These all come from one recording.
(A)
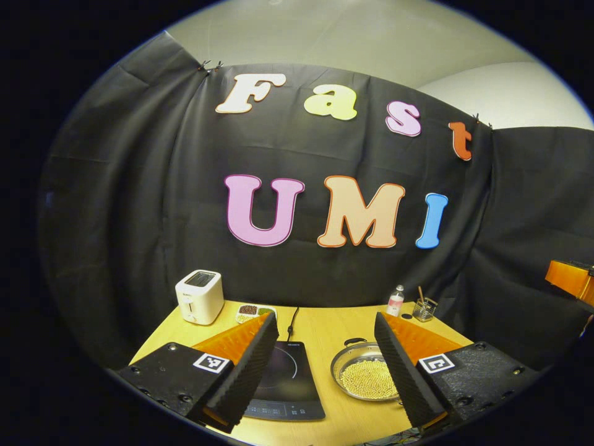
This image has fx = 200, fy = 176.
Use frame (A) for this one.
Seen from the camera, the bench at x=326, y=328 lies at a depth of 0.62 m.
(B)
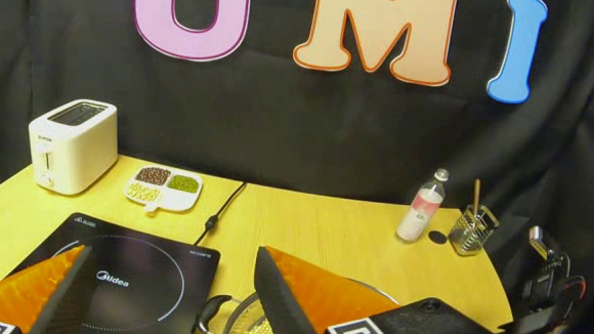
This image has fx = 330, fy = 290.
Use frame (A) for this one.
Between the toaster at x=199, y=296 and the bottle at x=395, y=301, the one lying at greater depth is the bottle.
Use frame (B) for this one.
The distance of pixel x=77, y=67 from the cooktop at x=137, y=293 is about 0.58 m.
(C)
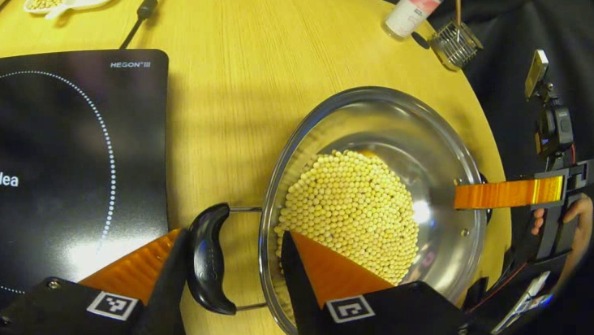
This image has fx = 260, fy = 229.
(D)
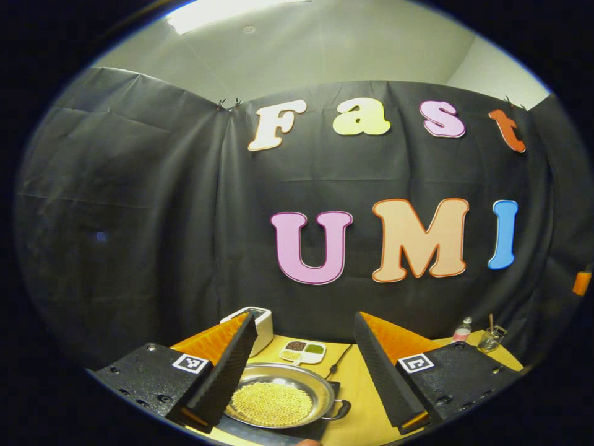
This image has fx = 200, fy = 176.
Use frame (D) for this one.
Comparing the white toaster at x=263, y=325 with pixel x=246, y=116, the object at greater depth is pixel x=246, y=116.
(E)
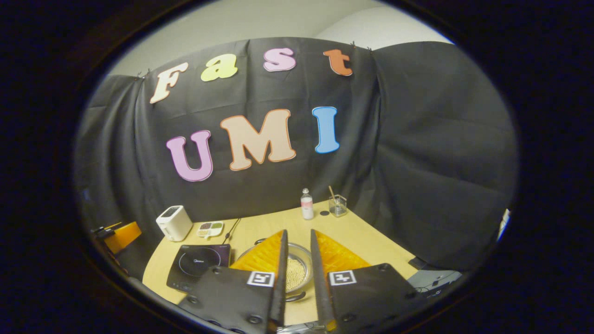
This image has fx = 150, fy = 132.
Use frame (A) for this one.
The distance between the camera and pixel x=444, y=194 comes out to 0.70 m.
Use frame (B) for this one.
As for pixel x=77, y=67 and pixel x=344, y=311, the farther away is pixel x=77, y=67.
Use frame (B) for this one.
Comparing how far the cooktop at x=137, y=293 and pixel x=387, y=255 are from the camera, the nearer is the cooktop at x=137, y=293.
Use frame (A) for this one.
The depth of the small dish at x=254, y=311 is 0.69 m.
